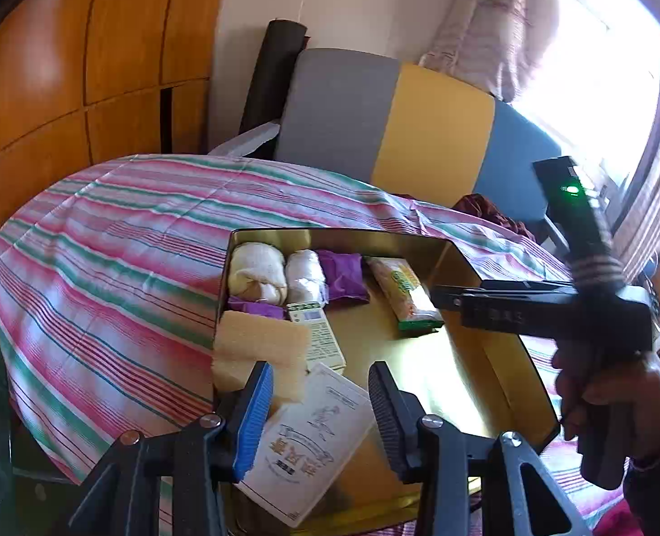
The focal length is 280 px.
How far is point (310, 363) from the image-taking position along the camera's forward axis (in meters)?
0.193

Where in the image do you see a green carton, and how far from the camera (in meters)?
[319,335], 0.217 meters

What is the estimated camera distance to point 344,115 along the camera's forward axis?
89.3cm

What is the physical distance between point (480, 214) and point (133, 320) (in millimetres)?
796

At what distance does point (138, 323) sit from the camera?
22.4 centimetres

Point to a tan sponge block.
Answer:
(259, 354)

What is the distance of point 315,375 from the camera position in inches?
6.50

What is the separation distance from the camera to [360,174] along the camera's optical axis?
3.198ft

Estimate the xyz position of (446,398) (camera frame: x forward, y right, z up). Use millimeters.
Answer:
(229, 113, -122)

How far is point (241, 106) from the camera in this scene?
3.801 ft

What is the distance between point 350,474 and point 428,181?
974 millimetres

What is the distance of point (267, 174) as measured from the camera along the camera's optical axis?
0.501m

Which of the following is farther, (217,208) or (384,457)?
(217,208)

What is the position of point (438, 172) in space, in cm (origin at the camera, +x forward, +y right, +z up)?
(91.9, 39.6, 35.5)

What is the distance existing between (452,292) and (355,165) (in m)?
0.871

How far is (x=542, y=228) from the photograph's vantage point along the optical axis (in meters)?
0.917

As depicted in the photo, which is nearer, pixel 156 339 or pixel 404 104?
pixel 156 339

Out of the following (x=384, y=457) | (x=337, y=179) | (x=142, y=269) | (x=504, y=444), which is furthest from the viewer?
(x=337, y=179)

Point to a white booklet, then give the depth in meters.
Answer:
(308, 435), 0.134 meters

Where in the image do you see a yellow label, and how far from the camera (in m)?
(402,293), 0.285 m

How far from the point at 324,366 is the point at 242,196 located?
0.352 meters
